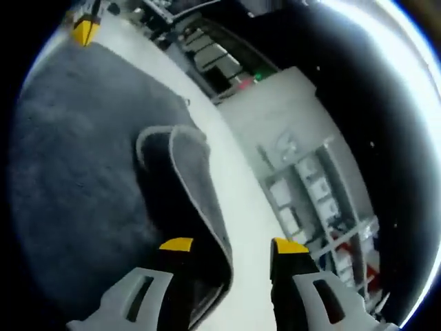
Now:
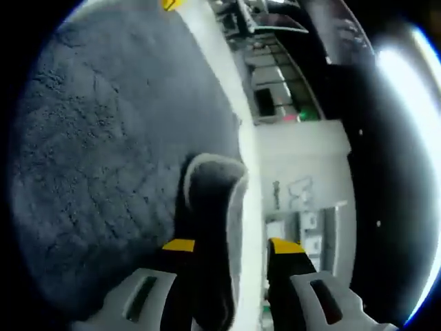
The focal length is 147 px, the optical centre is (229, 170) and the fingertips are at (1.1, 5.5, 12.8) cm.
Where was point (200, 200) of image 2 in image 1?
[158, 163]
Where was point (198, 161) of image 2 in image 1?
[145, 134]
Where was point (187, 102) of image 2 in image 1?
[124, 101]
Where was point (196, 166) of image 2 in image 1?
[144, 139]
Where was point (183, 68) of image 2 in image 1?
[113, 79]
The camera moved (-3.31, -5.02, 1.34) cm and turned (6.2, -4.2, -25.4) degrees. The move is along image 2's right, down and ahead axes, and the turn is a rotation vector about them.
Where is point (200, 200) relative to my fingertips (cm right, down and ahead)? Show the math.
In image 1: (158, 163)
Lens distortion: small
Without the rotation = (158, 163) rotated by (-6.2, 4.2, 25.4) degrees = (177, 152)
Disparity in y = 152 - 200 = -48 px
Pixels from centre = 152 - 170 = -18 px
Depth = (focal length * move down - pixels from centre * move ahead) / disparity = (147 * (-5.02) - (-18) * 1.34) / (-48) = (-737.94 - (-24.12)) / (-48) = -713.82 / (-48) = 14.9 cm
Right of the camera = (x - centre x) * depth / focal length = (200 - 229) * 14.9 / 147 = -2.9 cm
Down from the camera = (y - centre y) * depth / focal length = (200 - 170) * 14.9 / 147 = 3.0 cm
From the fingertips = (right, down, depth) - fingertips = (-2.9, 3.0, 14.9) - (1.1, 5.5, 12.8) = (-4.0, -2.5, 2.1) cm
Between the fingers? no
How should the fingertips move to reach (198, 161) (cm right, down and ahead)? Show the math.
In image 1: (145, 134)
Lens distortion: too large to triangulate
Depth ≈ 14.7 cm
Right of the camera = (x - centre x) * depth / focal length = (198 - 229) * 14.7 / 147 = -3.1 cm
Down from the camera = (y - centre y) * depth / focal length = (161 - 170) * 14.7 / 147 = -0.9 cm
From the fingertips = (right, down, depth) - fingertips = (-3.1, -0.9, 14.7) - (1.1, 5.5, 12.8) = (-4.2, -6.4, 1.9) cm
Between the fingers? no
